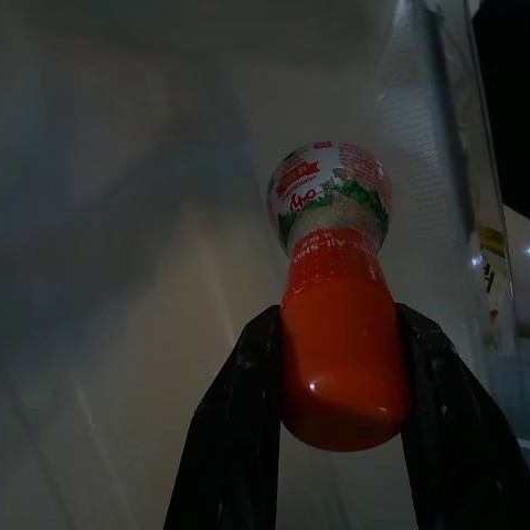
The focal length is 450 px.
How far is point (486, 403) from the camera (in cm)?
7.3
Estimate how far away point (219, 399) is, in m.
0.074
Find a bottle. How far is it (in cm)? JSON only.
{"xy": [343, 375], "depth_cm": 8.0}
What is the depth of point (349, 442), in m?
0.084
